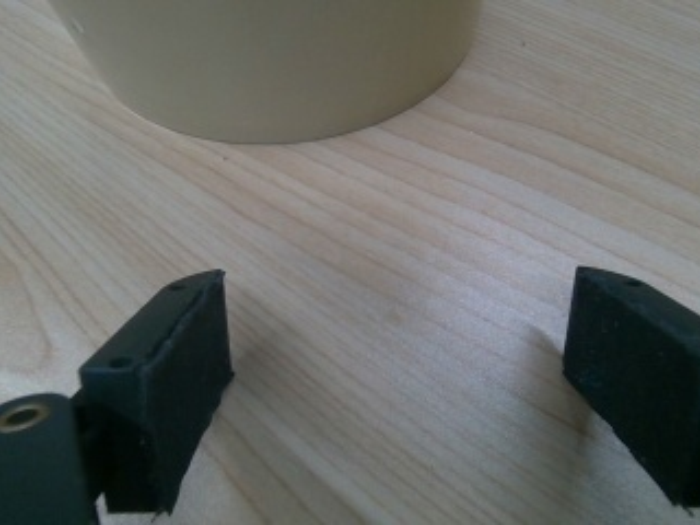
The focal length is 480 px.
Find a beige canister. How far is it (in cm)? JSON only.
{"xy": [239, 71], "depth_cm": 11.4}
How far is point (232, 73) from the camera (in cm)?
11.5
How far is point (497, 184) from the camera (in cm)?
13.0
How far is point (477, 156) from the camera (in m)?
0.135
